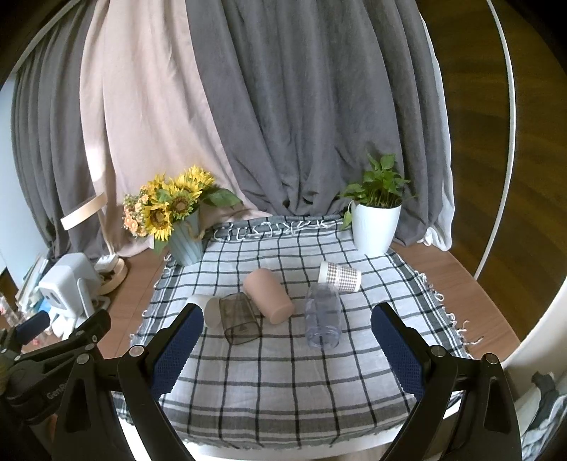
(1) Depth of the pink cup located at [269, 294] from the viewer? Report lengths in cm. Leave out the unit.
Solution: 42
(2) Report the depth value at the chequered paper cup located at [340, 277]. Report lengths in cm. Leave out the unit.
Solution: 46
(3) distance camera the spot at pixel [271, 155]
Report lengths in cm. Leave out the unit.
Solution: 60
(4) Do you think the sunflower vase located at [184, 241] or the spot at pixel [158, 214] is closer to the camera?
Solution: spot at pixel [158, 214]
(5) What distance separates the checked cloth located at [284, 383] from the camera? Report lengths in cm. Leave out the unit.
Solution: 32
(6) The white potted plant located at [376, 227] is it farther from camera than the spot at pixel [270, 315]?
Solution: yes
